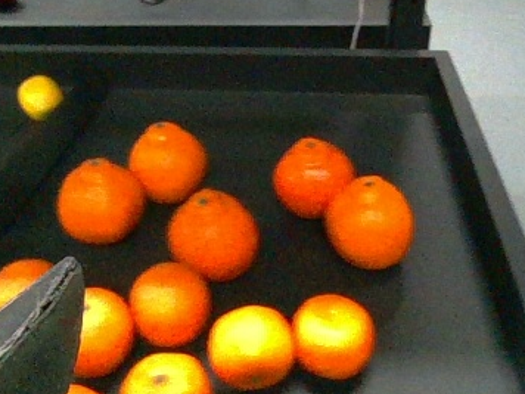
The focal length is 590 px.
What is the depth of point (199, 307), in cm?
56.0
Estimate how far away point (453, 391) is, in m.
0.522
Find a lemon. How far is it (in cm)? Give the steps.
Position in the image: (37, 93)
Edge pixels: (23, 110), (53, 80)
Span in the image = sqrt((53 - 23)**2 + (110 - 80)**2) = 42 px
Real span ~ 6.5 cm
Depth = focal length * real span / span in the image = 590 * 6.5 / 42 = 91.3 cm
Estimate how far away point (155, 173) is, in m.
0.724
